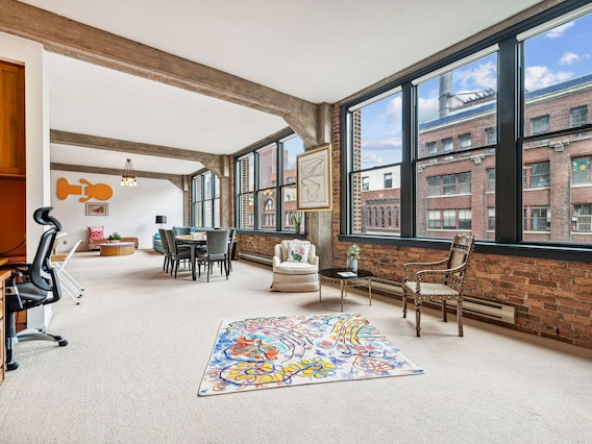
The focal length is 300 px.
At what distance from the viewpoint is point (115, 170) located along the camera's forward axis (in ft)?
38.4

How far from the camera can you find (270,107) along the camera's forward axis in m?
5.09

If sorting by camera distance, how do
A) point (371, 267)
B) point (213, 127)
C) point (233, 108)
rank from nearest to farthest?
point (371, 267), point (233, 108), point (213, 127)

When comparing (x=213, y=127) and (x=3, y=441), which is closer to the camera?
(x=3, y=441)

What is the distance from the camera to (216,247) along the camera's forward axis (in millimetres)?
5759

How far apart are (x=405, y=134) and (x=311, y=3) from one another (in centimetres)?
221

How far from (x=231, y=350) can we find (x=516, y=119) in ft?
12.3

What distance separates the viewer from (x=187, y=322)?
3.39 m

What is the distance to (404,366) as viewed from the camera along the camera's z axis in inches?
92.2

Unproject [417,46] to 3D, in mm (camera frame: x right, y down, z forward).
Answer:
(1516, -2194, 3726)

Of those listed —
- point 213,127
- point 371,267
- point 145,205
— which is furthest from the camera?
point 145,205

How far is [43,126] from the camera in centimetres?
305

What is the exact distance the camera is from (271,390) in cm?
204

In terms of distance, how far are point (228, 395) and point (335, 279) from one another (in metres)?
2.04

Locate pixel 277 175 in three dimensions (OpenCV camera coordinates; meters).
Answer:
(-0.46, -1.17, 7.55)

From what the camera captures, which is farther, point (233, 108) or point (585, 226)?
point (233, 108)

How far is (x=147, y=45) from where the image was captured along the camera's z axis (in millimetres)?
3741

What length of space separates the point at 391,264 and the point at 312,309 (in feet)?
4.73

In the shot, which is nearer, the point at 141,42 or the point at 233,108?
the point at 141,42

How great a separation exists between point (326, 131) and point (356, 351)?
13.4 ft

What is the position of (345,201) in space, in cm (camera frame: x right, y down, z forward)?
(89, -37, 538)

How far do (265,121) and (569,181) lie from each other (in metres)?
5.20

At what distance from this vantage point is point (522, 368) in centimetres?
233
